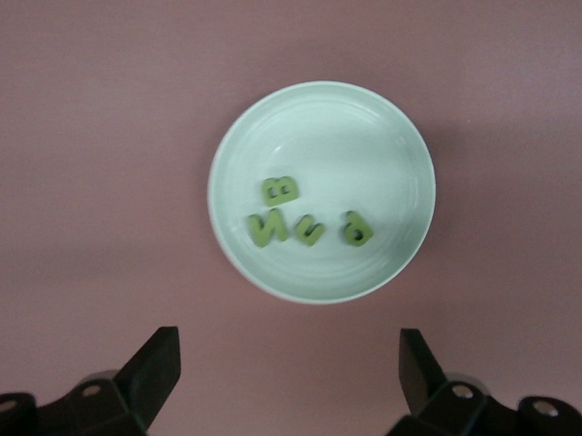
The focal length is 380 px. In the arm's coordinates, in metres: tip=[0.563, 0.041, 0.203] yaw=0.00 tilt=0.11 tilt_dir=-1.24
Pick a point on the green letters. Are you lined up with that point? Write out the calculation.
Green letters: pixel (309, 220)
Going straight down, the gripper lands at: (294, 234)
Gap right in the image ≈ 0.014 m
Gap up in the image ≈ 0.014 m
Image right, in the arm's axes = (cos(yaw), sin(yaw)) = (cos(0.00), sin(0.00)) = (1.000, 0.000)
Image up, in the arm's axes = (-sin(yaw), cos(yaw)) = (0.000, 1.000)
Move = gap right · image right + gap up · image up = 0.014 · (1.000, 0.000) + 0.014 · (0.000, 1.000) = (0.014, 0.014) m
New position = tip + move = (0.563, 0.041) + (0.014, 0.014) = (0.577, 0.055) m
Distance to move = √(0.014² + 0.014²) = 0.01980 m
Lined up (within 0.02 m)? 0.01980 < 0.02, so yes
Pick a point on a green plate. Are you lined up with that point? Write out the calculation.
Green plate: pixel (387, 136)
Going straight down, the gripper lands at: (294, 234)
Gap right in the image ≈ 0.088 m
Gap up in the image ≈ 0.090 m
Image right, in the arm's axes = (cos(yaw), sin(yaw)) = (cos(0.00), sin(0.00)) = (1.000, 0.000)
Image up, in the arm's axes = (-sin(yaw), cos(yaw)) = (0.000, 1.000)
Move = gap right · image right + gap up · image up = 0.088 · (1.000, 0.000) + 0.090 · (0.000, 1.000) = (0.088, 0.090) m
New position = tip + move = (0.563, 0.041) + (0.088, 0.090) = (0.651, 0.131) m
Distance to move = √(0.088² + 0.090²) = 0.126 m
Lined up (within 0.02 m)? 0.126 ≥ 0.02, so no
